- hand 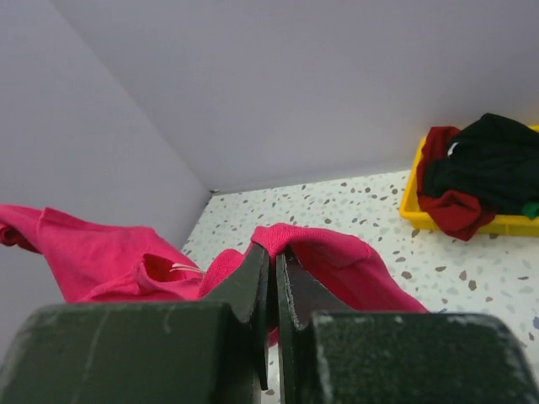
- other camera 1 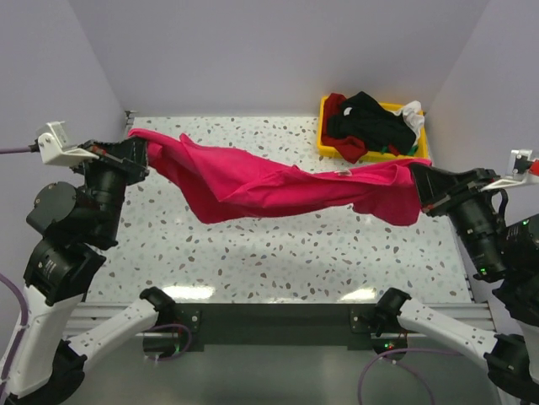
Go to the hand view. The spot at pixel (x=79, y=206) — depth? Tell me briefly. Roughly 0.856 m.
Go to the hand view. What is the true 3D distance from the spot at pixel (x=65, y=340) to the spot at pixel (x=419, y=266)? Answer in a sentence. I get 0.684 m.
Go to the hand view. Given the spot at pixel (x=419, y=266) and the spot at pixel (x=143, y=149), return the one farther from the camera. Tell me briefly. the spot at pixel (x=143, y=149)
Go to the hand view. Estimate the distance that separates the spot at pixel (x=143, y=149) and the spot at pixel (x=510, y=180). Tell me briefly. Close to 0.946 m.
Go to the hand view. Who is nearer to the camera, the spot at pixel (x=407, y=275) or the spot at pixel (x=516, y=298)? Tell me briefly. The spot at pixel (x=516, y=298), it seems.
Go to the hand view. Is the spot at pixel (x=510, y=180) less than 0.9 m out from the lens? Yes.
